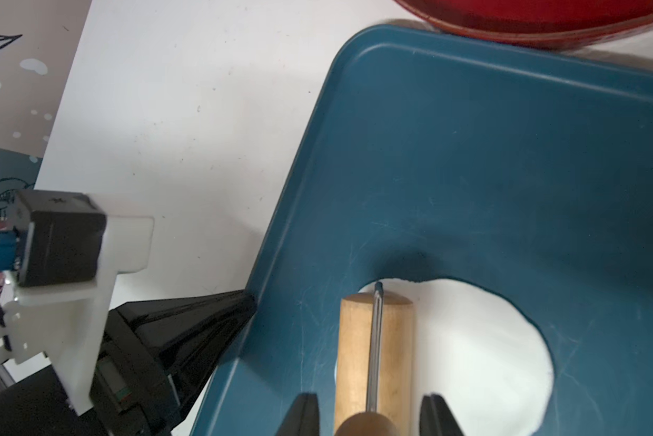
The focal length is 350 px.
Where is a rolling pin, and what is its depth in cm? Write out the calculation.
Pixel: (379, 375)
Edge pixels: (335, 406), (409, 406)
Span in pixels = 409 - 335 = 74 px
Actual span ≈ 3.6 cm
Distance from the camera = focal length × actual span / span in pixels = 350 × 3.6 / 74 = 17.0 cm
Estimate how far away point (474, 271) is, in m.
0.198
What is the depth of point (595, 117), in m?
0.182
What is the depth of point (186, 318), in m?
0.223
